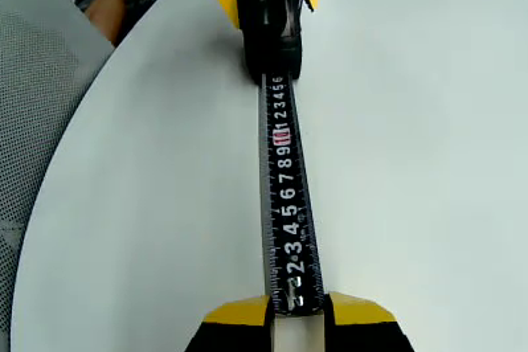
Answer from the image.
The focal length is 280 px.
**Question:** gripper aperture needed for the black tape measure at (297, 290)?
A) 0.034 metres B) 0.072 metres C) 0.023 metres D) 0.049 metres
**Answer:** C

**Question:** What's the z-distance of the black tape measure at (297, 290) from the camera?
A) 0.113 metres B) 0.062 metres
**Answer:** A

